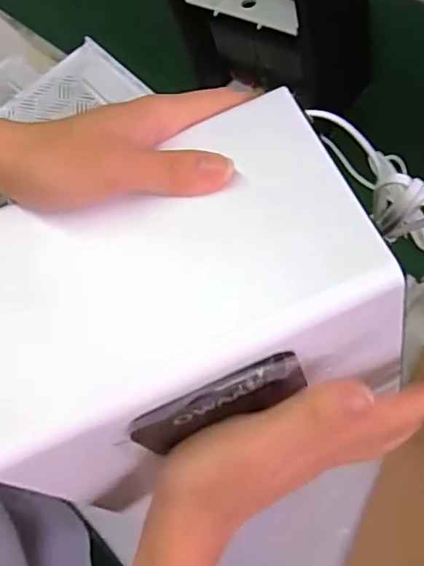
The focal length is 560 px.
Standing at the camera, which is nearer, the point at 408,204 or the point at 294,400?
the point at 294,400

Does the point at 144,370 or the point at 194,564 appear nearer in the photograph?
the point at 144,370

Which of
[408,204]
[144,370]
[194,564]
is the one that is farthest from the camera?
[408,204]

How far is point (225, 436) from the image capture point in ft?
0.930

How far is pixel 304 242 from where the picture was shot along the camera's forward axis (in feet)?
0.868

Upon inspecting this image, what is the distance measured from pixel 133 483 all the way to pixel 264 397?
0.434 feet

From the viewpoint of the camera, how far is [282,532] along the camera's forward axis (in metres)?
0.511

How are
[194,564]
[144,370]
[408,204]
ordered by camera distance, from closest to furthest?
[144,370]
[194,564]
[408,204]

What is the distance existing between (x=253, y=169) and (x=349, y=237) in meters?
0.063

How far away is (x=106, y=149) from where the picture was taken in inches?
10.96

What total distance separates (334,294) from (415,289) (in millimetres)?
378

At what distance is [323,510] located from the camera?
1.670ft

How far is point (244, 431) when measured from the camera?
0.281 m

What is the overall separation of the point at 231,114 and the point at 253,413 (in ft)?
0.523

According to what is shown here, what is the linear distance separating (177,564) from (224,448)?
60 millimetres

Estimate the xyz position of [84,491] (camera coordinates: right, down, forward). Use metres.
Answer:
(-0.065, 0.105, 0.325)

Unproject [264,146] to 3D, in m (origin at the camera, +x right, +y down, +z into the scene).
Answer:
(0.029, -0.074, 0.291)

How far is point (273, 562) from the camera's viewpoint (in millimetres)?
511

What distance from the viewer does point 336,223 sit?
0.263 metres

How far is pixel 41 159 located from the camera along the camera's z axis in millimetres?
278

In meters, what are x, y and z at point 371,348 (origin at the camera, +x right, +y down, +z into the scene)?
(0.088, 0.033, 0.312)

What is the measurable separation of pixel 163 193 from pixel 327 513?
0.345m
